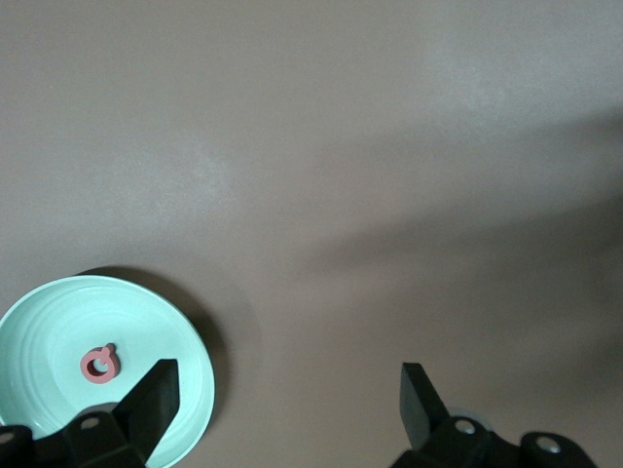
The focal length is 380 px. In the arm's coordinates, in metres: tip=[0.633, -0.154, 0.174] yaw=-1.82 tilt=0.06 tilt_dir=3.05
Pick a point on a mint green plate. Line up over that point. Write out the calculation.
Mint green plate: at (72, 316)
Spot straight below the gripper: (301, 277)
Gap right in the picture ≈ -0.209 m
Gap up in the picture ≈ -0.030 m
Picture right, in the arm's axes = (cos(yaw), sin(yaw)) = (cos(-1.82), sin(-1.82)) = (-0.247, -0.969)
Picture up, in the arm's axes = (-sin(yaw), cos(yaw)) = (0.969, -0.247)
Move = gap right × picture right + gap up × picture up = -0.209 × (-0.247, -0.969) + (-0.030) × (0.969, -0.247) = (0.023, 0.210) m
Goal = tip + move = (0.633, -0.154) + (0.023, 0.210) = (0.656, 0.056) m
Length of the move = √(0.023² + 0.210²) = 0.211 m
Lined up already (within 0.02 m)? 0.211 ≥ 0.02, so no
